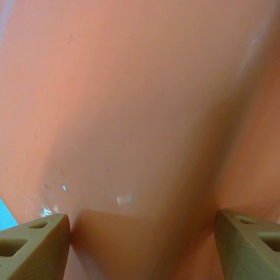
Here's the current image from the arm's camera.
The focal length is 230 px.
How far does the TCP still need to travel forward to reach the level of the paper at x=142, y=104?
1.1 centimetres
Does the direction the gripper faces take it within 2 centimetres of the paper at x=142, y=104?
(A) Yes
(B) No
B
